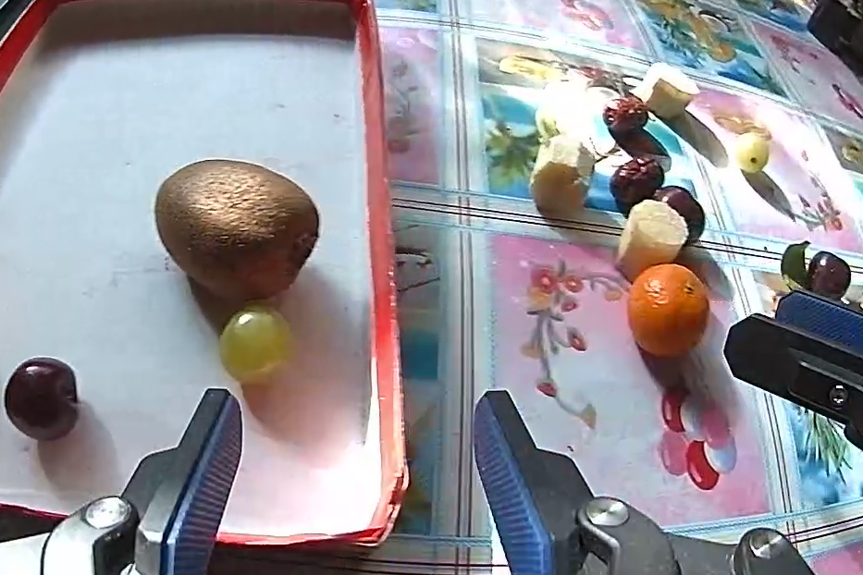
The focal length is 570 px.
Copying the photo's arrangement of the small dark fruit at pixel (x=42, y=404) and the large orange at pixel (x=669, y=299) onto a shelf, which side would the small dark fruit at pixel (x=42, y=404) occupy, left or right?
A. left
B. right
A. left
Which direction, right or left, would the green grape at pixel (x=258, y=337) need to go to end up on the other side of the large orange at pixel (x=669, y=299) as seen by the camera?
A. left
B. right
B. right
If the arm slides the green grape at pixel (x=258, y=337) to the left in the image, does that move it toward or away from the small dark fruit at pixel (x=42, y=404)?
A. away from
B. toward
B. toward
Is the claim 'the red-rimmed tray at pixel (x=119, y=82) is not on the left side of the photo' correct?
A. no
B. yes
A. no
